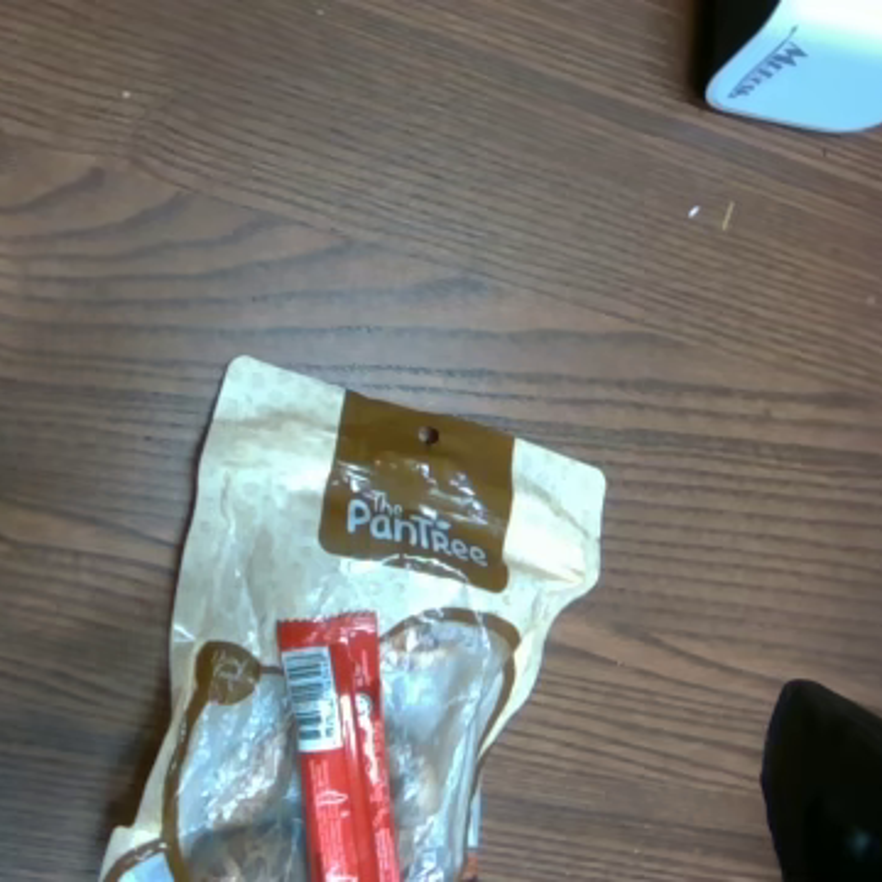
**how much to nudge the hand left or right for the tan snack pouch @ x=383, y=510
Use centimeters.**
right 1.7 centimeters

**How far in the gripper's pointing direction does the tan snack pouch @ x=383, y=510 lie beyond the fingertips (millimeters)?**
168 millimeters

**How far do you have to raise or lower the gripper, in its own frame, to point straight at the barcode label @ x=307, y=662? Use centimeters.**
down 10.9 centimeters

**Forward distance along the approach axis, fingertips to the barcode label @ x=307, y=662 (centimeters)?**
13.4 centimeters

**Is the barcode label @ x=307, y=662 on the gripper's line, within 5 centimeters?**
no

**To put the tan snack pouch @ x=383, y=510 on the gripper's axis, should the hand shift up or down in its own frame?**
down

